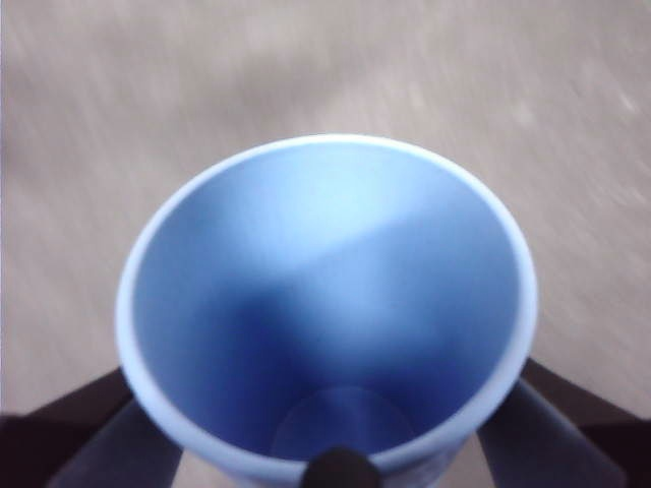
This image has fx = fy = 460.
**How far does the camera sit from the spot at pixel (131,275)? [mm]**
82 mm

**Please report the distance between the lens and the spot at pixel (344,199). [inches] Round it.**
4 in

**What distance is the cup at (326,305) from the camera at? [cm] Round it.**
14 cm

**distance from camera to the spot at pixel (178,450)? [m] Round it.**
0.11 m

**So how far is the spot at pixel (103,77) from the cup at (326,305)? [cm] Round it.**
22 cm

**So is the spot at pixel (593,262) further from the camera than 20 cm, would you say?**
Yes

